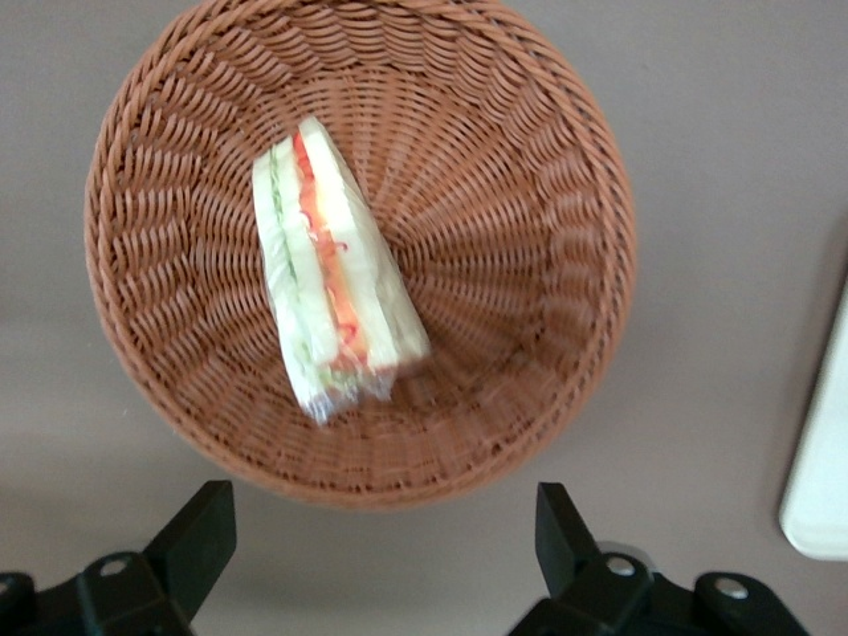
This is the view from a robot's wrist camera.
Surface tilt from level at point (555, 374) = 65°
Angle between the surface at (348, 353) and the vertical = 62°
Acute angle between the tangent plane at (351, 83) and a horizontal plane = 11°
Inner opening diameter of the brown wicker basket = 0.275 metres
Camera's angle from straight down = 16°
